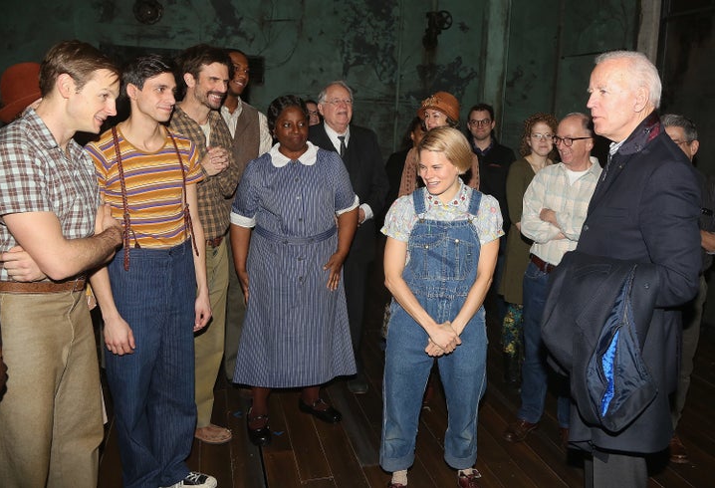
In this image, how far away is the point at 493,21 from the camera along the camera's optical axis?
8.39m

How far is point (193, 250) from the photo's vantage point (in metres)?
2.92

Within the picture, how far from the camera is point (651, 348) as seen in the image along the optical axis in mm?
2187

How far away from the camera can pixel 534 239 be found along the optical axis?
11.2 feet

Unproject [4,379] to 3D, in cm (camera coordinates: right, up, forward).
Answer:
(-106, -41, 179)

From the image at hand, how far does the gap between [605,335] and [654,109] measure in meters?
0.89

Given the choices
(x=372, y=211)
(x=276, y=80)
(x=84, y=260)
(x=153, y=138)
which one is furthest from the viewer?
(x=276, y=80)

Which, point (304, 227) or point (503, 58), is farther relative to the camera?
point (503, 58)

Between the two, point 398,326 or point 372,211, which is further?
point 372,211

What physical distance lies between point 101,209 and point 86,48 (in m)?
0.62

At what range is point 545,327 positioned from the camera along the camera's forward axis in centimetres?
228

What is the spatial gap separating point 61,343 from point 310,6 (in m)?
7.34

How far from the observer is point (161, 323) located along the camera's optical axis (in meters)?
2.69

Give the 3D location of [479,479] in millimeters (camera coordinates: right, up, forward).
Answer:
(648, -1252, 3171)

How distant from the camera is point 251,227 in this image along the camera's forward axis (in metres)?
3.50

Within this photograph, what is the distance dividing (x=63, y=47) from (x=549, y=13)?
7.90m

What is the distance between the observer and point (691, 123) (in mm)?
3430

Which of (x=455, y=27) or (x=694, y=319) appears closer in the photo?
(x=694, y=319)

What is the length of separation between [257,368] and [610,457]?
1.96 meters

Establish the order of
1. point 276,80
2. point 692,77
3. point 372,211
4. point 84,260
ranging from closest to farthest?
point 84,260, point 372,211, point 692,77, point 276,80

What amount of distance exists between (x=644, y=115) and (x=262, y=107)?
6.89 m

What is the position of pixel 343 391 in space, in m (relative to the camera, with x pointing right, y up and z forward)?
(-0.10, -1.06, 4.26)

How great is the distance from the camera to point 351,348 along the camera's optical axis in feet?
12.1
